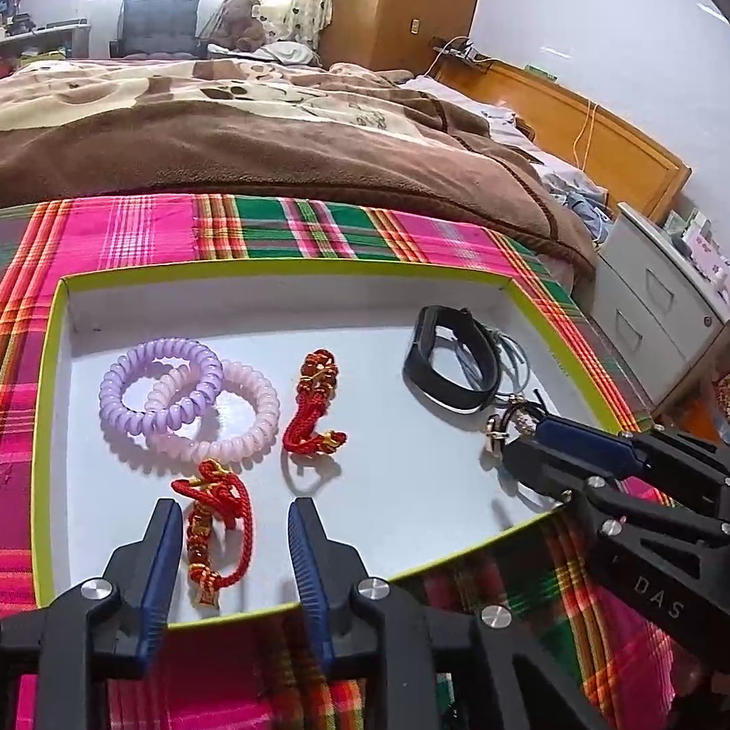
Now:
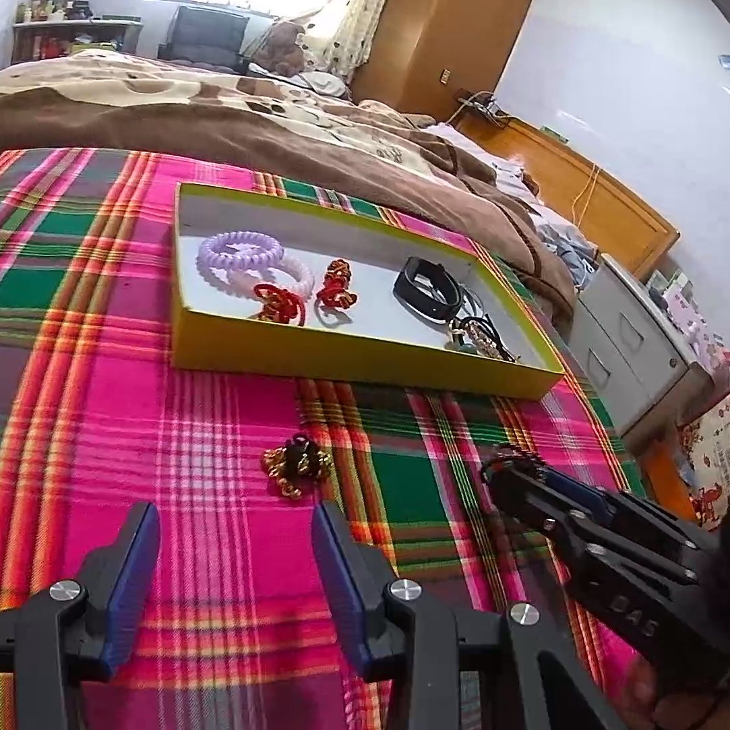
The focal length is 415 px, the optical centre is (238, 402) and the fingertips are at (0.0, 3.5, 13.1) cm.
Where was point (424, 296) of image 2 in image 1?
[451, 385]
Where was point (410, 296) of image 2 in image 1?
[428, 382]
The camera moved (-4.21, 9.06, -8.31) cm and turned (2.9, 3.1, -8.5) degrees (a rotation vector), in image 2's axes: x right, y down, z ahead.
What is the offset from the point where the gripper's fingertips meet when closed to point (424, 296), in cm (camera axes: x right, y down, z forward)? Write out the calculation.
Match in image 1: (451, 385)
Lens distortion: too large to triangulate
Depth: about 26.8 cm
Right of the camera: about 13.3 cm
Down from the camera: about -7.6 cm
From the fingertips = (right, down, depth) - fingertips = (13.3, -7.6, 26.8) - (0.0, 3.5, 13.1) = (13.3, -11.1, 13.7) cm
Would closing now pinch that exact spot? no
